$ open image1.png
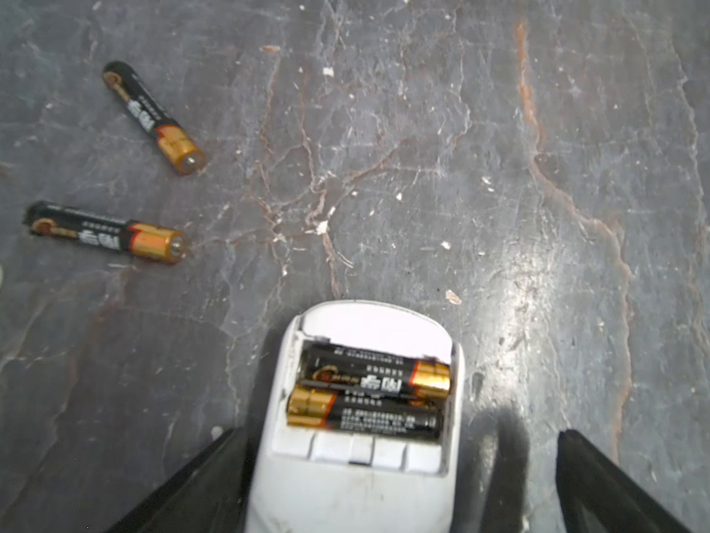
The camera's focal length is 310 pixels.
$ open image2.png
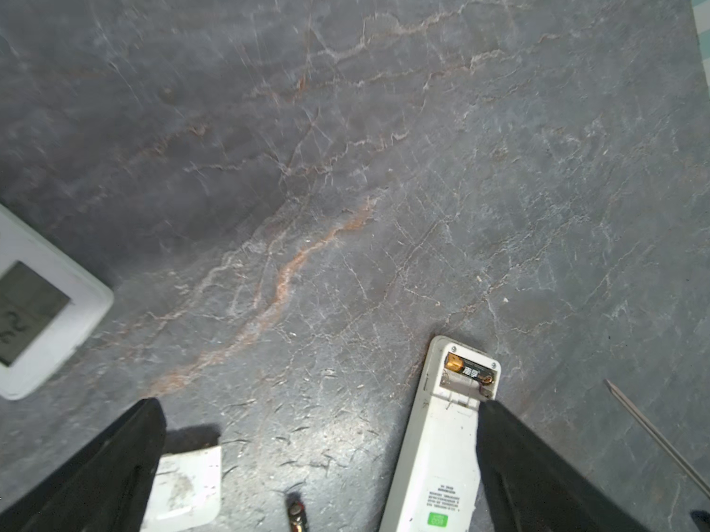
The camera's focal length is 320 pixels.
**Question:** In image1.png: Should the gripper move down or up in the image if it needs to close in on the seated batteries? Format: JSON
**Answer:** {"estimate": "up"}

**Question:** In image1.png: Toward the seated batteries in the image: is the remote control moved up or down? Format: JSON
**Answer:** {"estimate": "up"}

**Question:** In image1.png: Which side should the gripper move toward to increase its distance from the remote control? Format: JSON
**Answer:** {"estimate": "right"}

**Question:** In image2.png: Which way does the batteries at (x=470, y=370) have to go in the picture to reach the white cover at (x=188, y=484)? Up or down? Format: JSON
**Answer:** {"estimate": "down"}

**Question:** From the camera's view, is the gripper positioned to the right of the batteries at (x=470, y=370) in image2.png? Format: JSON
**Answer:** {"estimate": false}

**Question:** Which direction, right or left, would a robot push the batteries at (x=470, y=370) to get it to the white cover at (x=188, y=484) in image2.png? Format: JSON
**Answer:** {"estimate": "left"}

